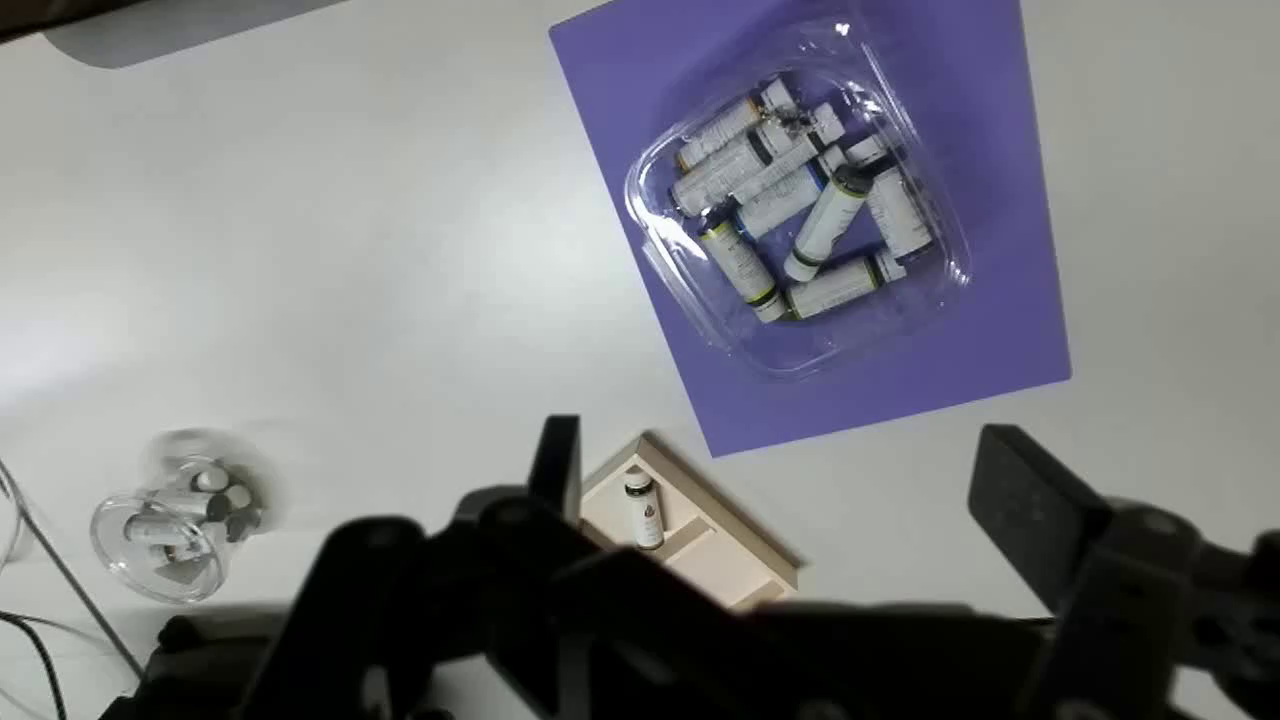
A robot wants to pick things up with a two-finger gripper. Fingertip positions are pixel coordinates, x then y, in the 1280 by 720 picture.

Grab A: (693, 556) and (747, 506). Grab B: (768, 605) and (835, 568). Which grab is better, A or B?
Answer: A

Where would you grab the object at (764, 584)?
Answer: [[664, 554], [733, 503]]

